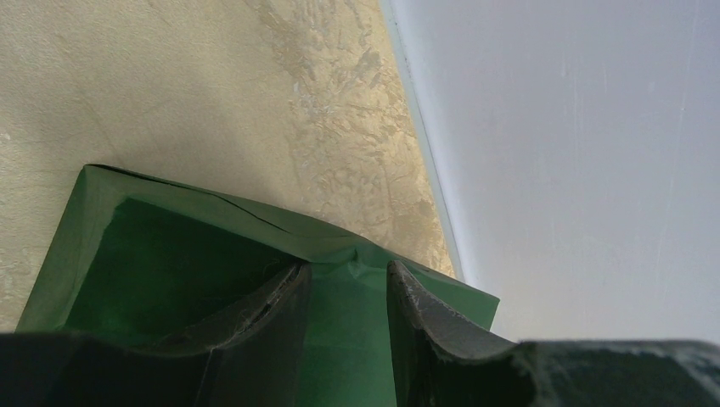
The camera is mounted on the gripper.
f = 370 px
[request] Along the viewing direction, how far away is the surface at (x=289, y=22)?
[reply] Around 201 millimetres.
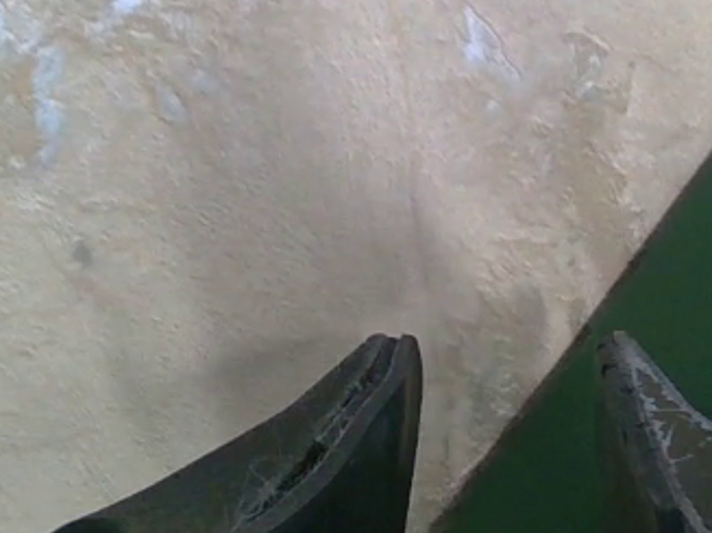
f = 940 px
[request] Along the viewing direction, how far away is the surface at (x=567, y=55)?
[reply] Around 165 millimetres.
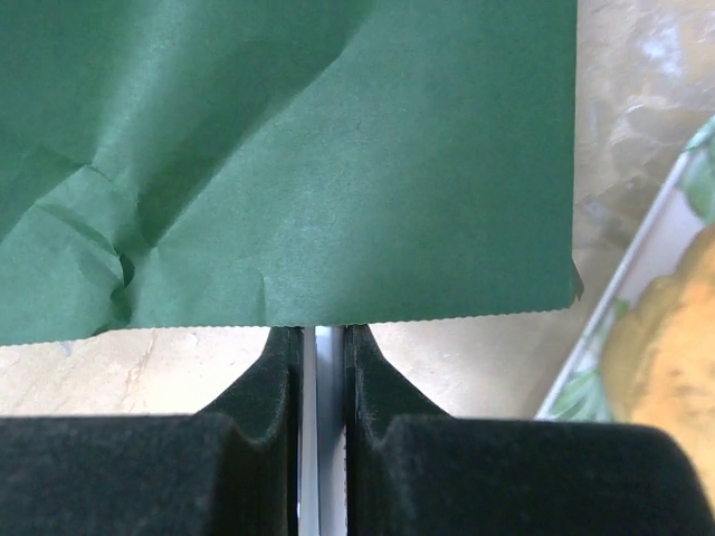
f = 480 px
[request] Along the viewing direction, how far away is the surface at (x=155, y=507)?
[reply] Around 30 millimetres.
